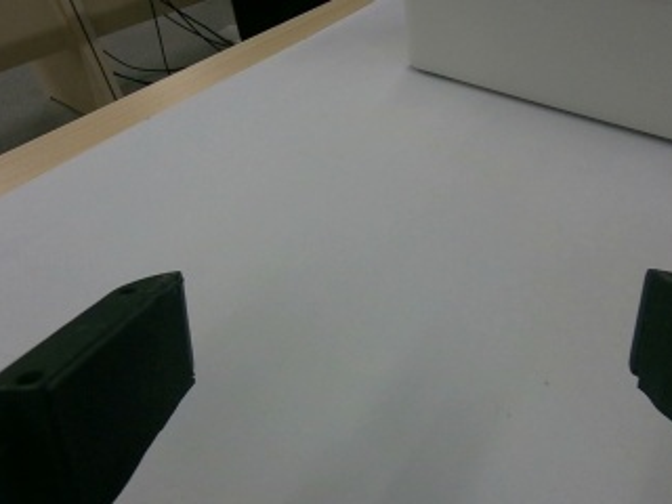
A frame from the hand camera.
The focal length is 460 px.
The distance between the lens and the spot at pixel (242, 246) is 27.5 cm.
Measured from the camera, the spot at pixel (536, 393) is 19.4 cm away.
The Euclidean distance from the spot at pixel (133, 206) to the spot at pixel (488, 427) measures 25.3 cm.
The depth of the spot at pixel (488, 427) is 18.6 cm.
The nearer to the camera, of the spot at pixel (133, 206) and the spot at pixel (150, 70), is the spot at pixel (133, 206).
